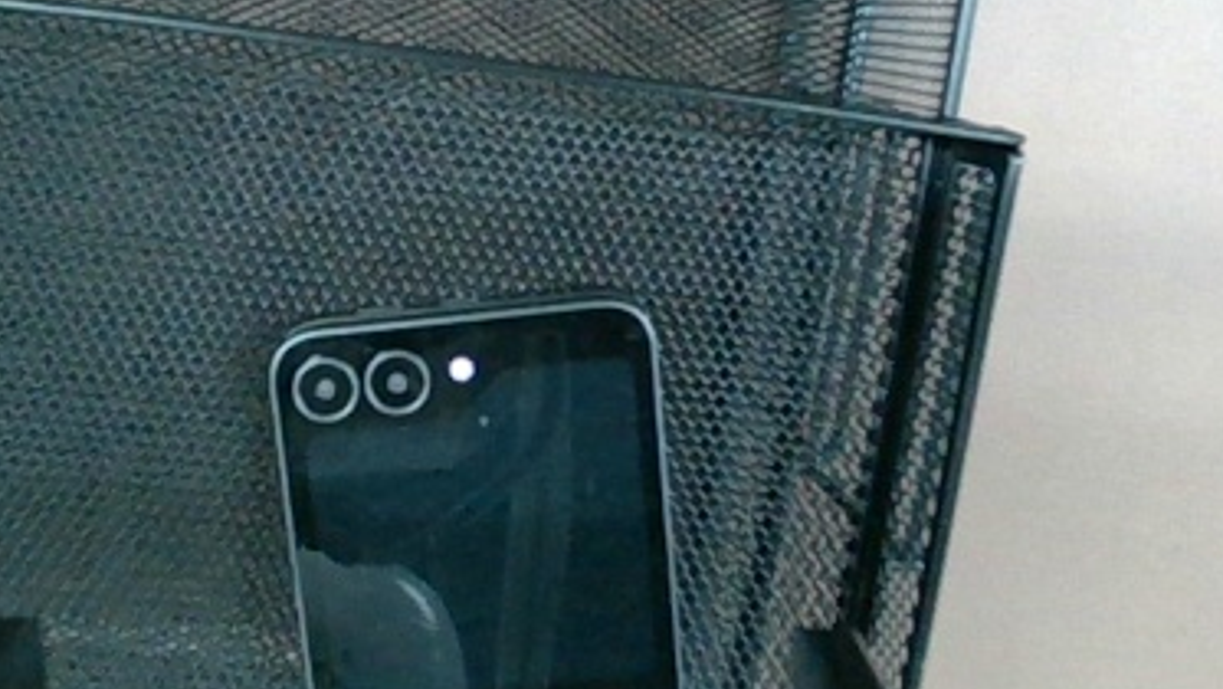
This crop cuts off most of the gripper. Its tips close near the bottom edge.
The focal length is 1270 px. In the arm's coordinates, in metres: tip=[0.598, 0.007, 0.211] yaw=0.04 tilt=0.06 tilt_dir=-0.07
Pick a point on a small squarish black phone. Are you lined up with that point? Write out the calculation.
Small squarish black phone: pixel (480, 523)
Going straight down, the gripper lands at: (427, 472)
Error right in the picture ≈ 0.010 m
Error up in the picture ≈ -0.010 m
Picture right, in the arm's axes = (cos(yaw), sin(yaw)) = (cos(0.04), sin(0.04)) = (0.999, 0.040)
Picture up, in the arm's axes = (-sin(yaw), cos(yaw)) = (-0.040, 0.999)
Move = error right × picture right + error up × picture up = 0.010 × (0.999, 0.040) + (-0.010) × (-0.040, 0.999) = (0.010, -0.010) m
Target = tip + move = (0.598, 0.007) + (0.010, -0.010) = (0.608, -0.003) m
Length of the move = √(0.010² + (-0.010)²) = 0.014 m
Lined up (within 0.02 m)? 0.014 < 0.02, so yes
